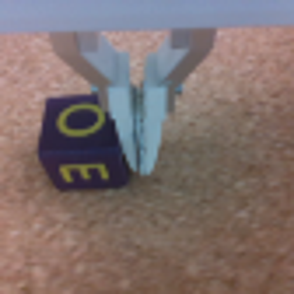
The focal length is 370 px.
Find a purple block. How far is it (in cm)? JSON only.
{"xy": [78, 148], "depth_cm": 15.7}
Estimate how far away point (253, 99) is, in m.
0.216
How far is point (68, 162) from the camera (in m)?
0.163
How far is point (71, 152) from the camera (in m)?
0.157
